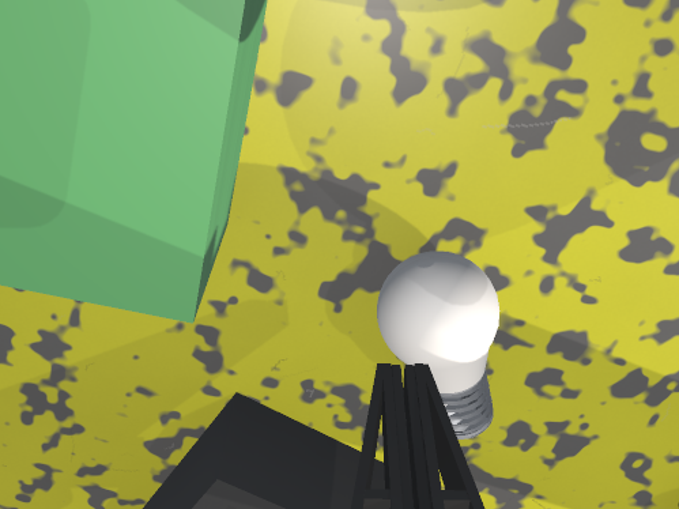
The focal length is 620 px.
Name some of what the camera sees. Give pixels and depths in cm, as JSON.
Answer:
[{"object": "bulb", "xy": [444, 330], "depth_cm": 13.3}, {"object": "block", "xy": [83, 95], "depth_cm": 9.6}]

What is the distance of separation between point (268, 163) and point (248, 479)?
0.08 m

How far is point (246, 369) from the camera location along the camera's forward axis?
0.18 metres

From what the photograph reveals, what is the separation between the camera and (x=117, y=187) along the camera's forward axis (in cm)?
10.4

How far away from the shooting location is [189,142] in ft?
0.33

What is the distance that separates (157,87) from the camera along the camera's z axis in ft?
0.31

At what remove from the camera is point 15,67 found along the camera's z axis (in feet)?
0.31

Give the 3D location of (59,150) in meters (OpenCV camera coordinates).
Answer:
(-0.045, -0.017, 0.100)

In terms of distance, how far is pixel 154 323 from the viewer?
16.8 cm

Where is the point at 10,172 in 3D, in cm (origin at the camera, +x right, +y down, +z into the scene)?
(-5.4, -1.4, 10.3)

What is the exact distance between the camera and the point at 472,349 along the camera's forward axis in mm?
136

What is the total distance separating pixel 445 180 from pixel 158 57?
7.4 centimetres

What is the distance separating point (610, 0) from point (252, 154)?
81mm

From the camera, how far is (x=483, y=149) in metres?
0.14
